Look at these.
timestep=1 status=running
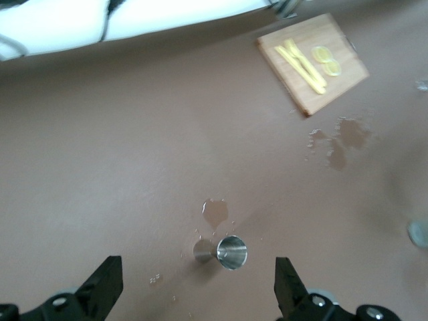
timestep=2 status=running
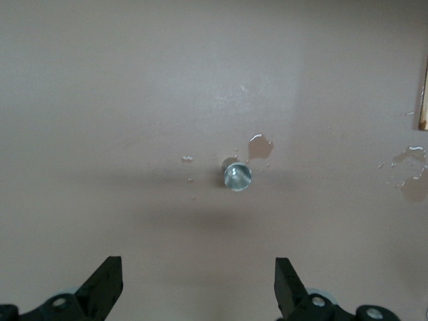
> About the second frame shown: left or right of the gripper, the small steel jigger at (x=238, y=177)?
Right, as far as I can tell.
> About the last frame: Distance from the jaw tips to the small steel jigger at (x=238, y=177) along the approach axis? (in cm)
The small steel jigger at (x=238, y=177) is 28.4 cm ahead.
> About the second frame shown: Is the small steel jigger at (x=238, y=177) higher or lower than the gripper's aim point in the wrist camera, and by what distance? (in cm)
Nudge it 1.4 cm up.
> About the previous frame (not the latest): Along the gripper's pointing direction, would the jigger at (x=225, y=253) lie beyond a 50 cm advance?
No
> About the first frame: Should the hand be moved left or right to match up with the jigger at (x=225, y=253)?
Right, I think.
